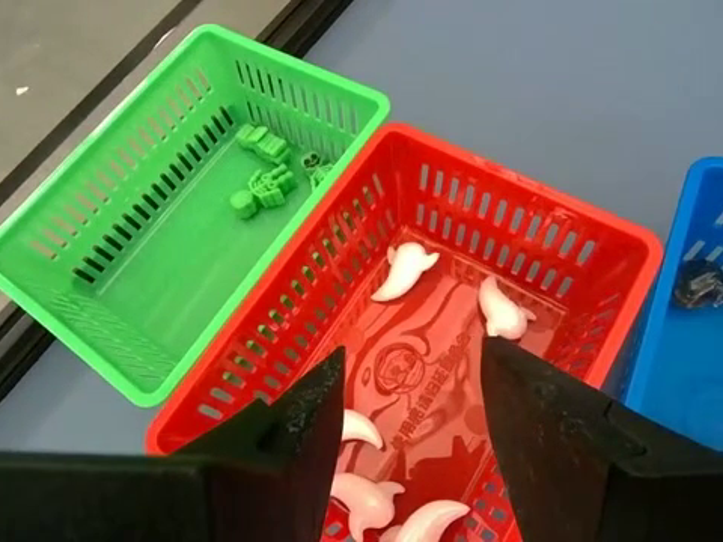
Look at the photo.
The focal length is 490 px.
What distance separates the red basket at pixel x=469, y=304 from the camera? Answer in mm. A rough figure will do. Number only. 216
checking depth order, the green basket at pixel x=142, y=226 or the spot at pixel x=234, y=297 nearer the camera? spot at pixel x=234, y=297
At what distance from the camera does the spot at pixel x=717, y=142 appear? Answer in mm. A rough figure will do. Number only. 236
